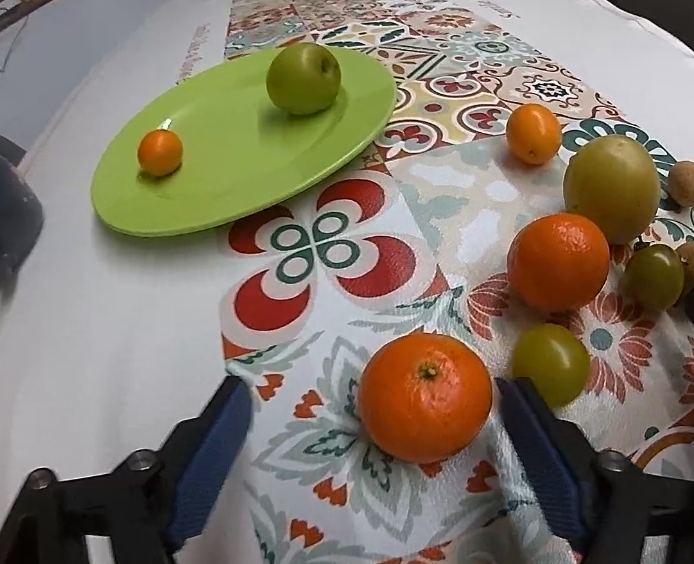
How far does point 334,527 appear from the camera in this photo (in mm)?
113

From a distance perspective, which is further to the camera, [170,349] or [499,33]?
[499,33]

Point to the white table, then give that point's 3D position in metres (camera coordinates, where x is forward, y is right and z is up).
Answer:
(79, 356), at (0.171, -0.141, -0.039)

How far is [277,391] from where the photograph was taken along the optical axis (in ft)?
0.479

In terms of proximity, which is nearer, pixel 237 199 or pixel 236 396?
pixel 236 396

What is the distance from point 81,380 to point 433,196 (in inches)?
8.00

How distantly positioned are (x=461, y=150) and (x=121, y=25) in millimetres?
2042

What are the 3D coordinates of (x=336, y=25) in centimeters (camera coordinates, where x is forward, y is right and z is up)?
(37.5, -1.7, 28.7)

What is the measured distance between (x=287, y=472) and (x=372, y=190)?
140 mm

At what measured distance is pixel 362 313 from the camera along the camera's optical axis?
16.0 centimetres

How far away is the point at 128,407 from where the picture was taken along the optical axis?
0.150 m

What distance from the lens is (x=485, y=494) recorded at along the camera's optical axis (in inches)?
4.39

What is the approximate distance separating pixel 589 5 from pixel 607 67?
0.278 metres

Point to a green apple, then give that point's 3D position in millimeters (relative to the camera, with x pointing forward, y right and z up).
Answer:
[304, 78], at (215, -27, 122)

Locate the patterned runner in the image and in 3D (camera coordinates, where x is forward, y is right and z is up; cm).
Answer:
(317, 253), at (18.2, -1.4, 1.3)

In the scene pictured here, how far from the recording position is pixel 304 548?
4.34 inches

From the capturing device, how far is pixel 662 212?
0.164 metres

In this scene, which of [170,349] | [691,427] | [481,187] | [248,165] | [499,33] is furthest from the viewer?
[499,33]

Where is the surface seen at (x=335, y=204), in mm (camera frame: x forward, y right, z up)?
(199, -6, 39)

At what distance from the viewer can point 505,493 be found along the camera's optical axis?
0.110 metres
